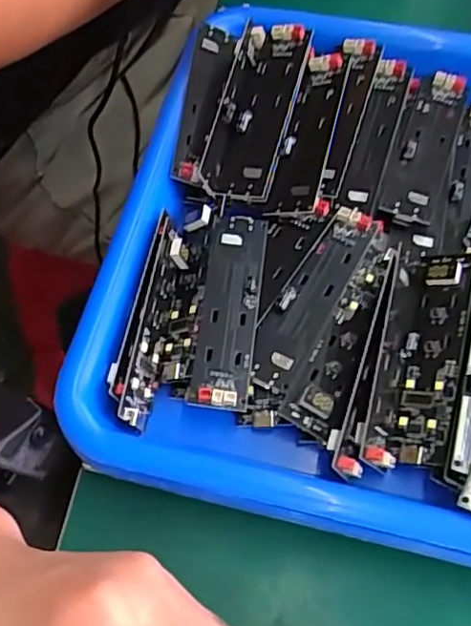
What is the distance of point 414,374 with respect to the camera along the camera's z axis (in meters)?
0.261

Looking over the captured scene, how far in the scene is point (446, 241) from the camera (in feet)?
0.984

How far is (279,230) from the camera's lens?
289 millimetres

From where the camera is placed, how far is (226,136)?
0.305 metres

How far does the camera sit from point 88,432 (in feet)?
0.751

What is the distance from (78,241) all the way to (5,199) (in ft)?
0.263

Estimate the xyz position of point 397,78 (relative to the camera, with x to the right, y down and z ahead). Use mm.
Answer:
(81, -117, 336)

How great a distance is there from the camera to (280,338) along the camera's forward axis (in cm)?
26.6

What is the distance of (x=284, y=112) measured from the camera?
30.9 cm

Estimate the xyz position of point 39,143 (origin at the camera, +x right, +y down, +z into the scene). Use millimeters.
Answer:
(-175, -150, 558)

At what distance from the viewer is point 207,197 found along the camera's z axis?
29.7 cm

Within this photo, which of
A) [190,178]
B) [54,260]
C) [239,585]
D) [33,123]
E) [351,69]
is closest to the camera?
[239,585]

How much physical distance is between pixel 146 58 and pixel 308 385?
1.608 feet

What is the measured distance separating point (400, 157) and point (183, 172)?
104 millimetres

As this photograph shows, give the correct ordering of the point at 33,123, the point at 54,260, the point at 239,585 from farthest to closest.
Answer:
the point at 54,260
the point at 33,123
the point at 239,585

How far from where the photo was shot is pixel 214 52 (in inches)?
13.11

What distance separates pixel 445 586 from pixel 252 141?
0.211 metres

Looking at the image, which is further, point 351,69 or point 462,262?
point 351,69

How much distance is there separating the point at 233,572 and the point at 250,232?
148 millimetres

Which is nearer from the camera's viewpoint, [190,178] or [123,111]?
[190,178]

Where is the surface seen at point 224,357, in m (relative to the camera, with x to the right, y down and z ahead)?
(-0.005, 0.018, 0.255)

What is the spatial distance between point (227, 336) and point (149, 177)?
8.2 cm

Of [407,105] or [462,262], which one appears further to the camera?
[407,105]
